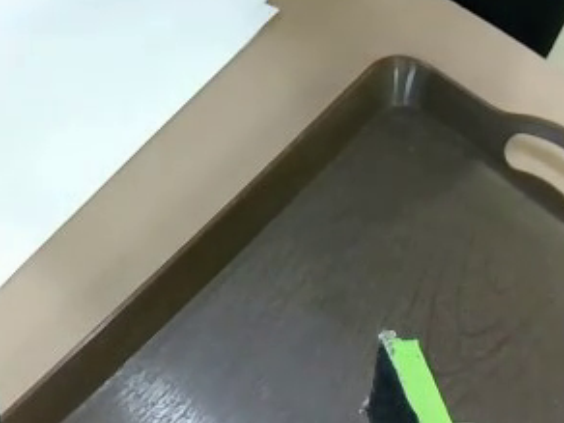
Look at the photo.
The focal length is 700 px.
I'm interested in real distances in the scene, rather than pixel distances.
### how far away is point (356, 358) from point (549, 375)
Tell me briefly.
Going straight from point (549, 375) to point (356, 358) covers 117 mm.

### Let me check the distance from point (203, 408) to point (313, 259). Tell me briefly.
Point (203, 408) and point (313, 259) sit about 111 mm from each other.

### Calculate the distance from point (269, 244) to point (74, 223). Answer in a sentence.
The real-world distance between point (269, 244) and point (74, 223) is approximately 129 mm.

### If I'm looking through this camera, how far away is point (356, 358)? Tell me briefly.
Along the camera's viewing axis, point (356, 358) is 399 mm out.

